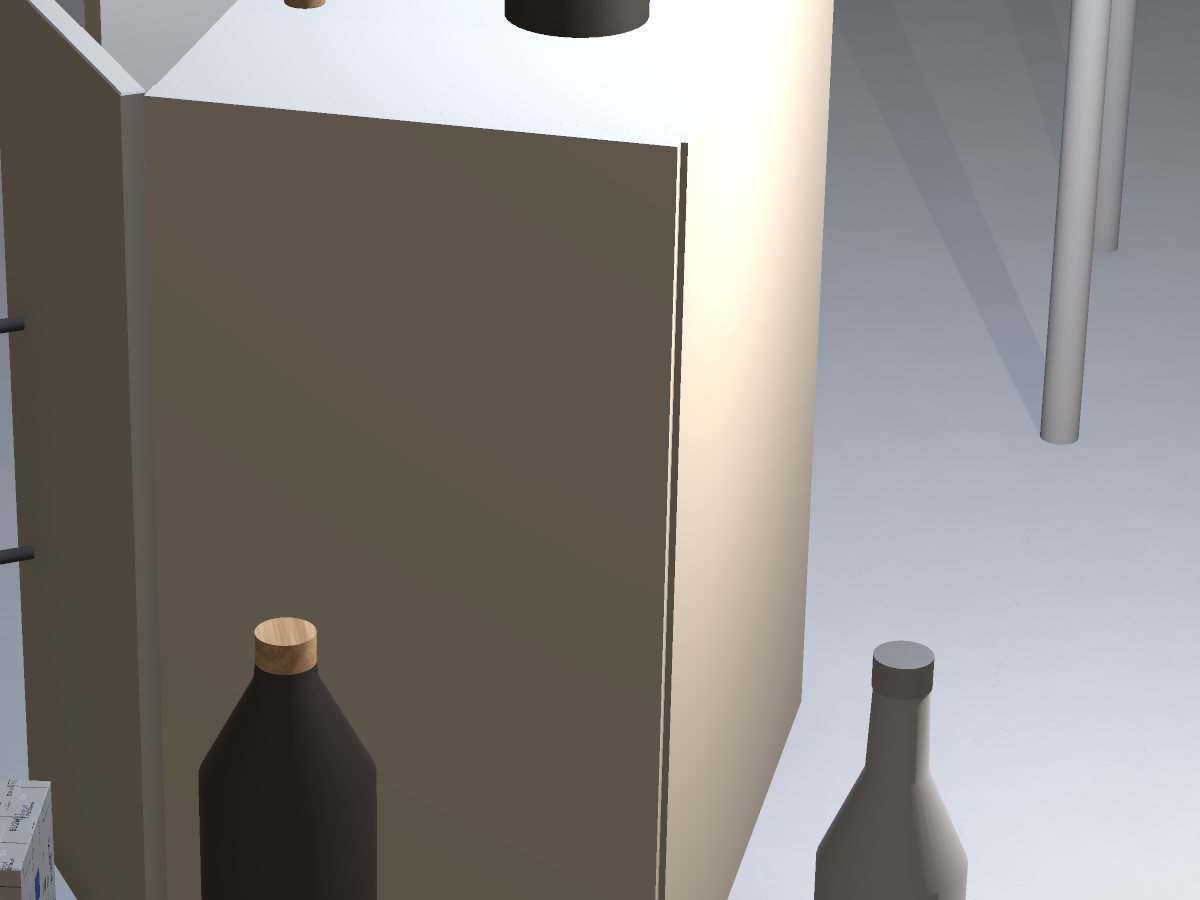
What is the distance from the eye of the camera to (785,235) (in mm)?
2278

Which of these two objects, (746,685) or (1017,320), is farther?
(1017,320)

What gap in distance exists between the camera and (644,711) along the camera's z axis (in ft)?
6.77

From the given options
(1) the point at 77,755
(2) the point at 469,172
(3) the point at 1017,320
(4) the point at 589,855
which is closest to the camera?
(2) the point at 469,172

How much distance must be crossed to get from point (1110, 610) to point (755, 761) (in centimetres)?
39.2

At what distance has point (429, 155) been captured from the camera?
1.96 metres

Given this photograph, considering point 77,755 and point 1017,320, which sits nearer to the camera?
point 77,755

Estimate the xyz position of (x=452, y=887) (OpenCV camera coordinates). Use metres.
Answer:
(-0.078, 0.231, 2.133)

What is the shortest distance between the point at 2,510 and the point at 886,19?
1.29m

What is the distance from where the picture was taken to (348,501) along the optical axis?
2051mm

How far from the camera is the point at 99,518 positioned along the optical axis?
2144 millimetres

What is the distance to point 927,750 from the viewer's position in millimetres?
1985

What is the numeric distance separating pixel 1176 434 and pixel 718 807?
0.79m

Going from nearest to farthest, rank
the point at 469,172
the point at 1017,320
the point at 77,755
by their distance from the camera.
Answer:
the point at 469,172 < the point at 77,755 < the point at 1017,320

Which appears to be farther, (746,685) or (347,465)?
(746,685)

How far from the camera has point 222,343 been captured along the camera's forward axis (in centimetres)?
203.0

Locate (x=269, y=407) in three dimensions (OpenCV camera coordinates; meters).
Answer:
(-0.167, -0.021, 2.039)

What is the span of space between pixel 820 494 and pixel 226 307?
0.89 metres

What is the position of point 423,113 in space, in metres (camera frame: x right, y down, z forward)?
(-0.086, -0.164, 1.968)

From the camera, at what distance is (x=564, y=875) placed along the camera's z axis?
2.12 meters

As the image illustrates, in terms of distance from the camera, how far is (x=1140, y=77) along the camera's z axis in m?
3.65

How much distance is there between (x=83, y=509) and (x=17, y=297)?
13.7 centimetres

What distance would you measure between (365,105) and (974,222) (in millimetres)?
1405
